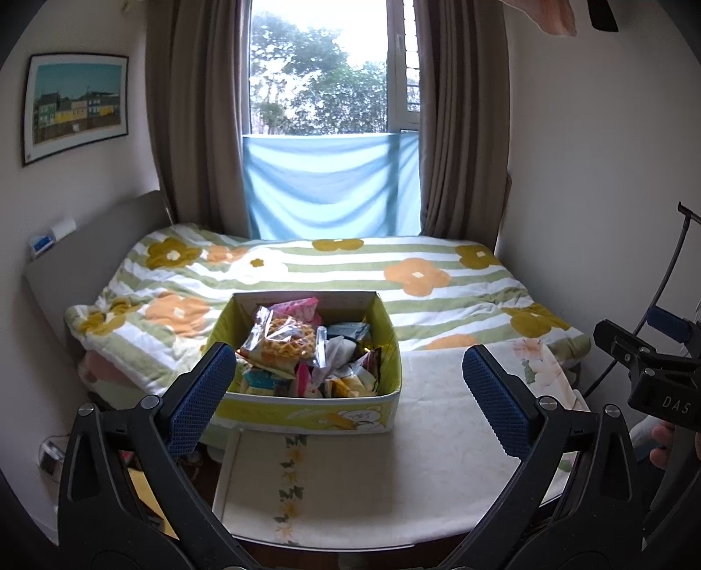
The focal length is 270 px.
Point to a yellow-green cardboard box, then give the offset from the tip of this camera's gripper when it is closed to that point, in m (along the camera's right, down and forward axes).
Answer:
[306,415], offset (-0.061, 0.170, 0.204)

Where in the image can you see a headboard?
(87, 258)

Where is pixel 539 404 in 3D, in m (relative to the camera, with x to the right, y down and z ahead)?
(0.062, 0.044, 0.064)

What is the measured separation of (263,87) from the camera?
51.75 inches

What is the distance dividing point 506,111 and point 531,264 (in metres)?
0.85

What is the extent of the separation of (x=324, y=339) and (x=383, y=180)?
1360 mm

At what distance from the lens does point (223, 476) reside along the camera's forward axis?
11.40 inches

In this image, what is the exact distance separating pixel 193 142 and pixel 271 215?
0.70 meters

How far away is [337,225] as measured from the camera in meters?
1.71

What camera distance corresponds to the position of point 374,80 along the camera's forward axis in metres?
1.33

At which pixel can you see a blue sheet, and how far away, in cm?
(328, 192), 161.7 cm

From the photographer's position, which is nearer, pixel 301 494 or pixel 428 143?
pixel 301 494

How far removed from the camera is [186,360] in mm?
695

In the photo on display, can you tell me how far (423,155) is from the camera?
135.4 centimetres

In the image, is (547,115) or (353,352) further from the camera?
(547,115)

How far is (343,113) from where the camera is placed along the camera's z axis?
1430 millimetres

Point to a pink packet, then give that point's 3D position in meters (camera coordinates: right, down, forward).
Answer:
(300, 307), at (-0.091, 0.071, 0.480)

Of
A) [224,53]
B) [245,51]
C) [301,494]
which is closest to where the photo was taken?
[301,494]

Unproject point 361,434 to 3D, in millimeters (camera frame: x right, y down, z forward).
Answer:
(18, 274, 385)

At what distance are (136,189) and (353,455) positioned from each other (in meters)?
1.68

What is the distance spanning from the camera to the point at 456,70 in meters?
1.07
